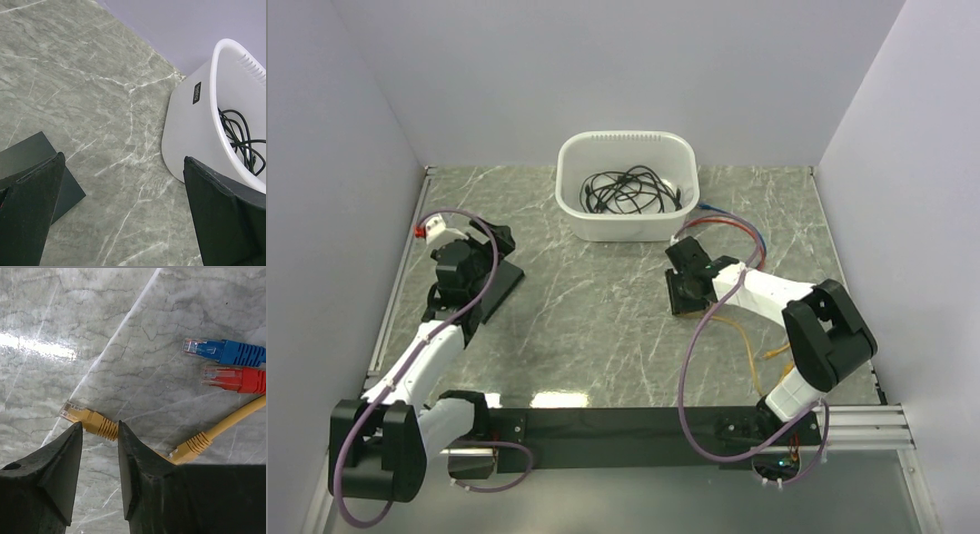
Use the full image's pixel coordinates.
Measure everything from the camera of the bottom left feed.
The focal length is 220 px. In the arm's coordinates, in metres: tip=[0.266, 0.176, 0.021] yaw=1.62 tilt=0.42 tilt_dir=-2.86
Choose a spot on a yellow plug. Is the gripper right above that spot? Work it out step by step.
Yellow plug: at (88, 419)
Going straight down, the gripper lands at: (99, 426)
Gap right in the image ~ -0.009 m
Gap up in the image ~ 0.004 m
Image right, in the arm's axes = (cos(yaw), sin(yaw)) = (cos(1.62), sin(1.62)) = (-0.049, 0.999)
Image up, in the arm's axes = (-sin(yaw), cos(yaw)) = (-0.999, -0.049)
Move = gap right * image right + gap up * image up = -0.009 * (-0.049, 0.999) + 0.004 * (-0.999, -0.049) = (-0.004, -0.009) m
Target = tip + move = (0.266, 0.176) + (-0.004, -0.009) = (0.262, 0.167) m
Distance to move = sqrt((-0.004)**2 + (-0.009)**2) = 0.010 m
Lined up (within 0.02 m)? 0.010 < 0.02, so yes
